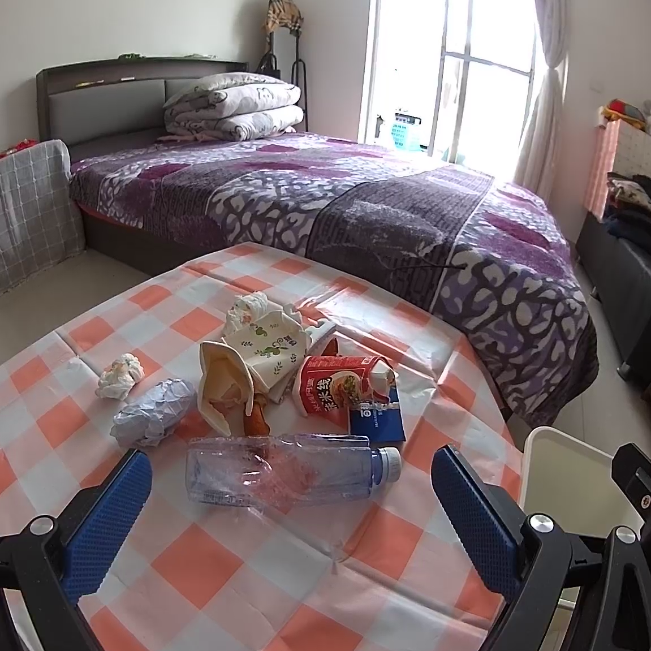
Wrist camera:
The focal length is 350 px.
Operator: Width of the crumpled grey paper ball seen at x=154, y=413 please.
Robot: Approximately 4.6cm.
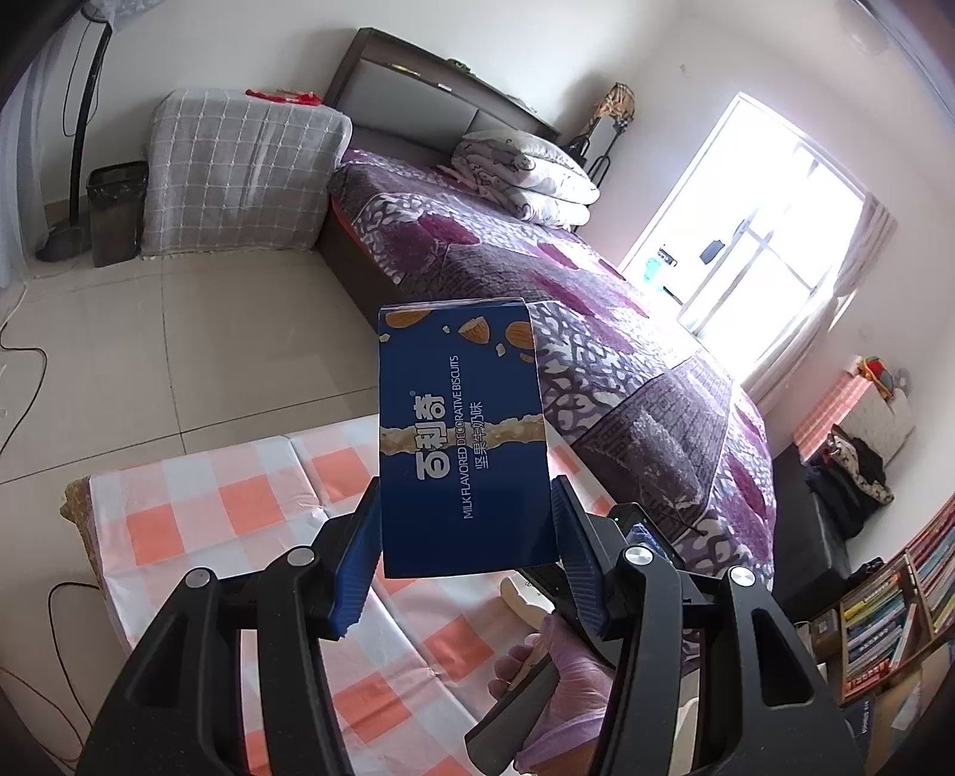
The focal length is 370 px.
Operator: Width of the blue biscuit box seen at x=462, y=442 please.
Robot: Approximately 5.3cm.
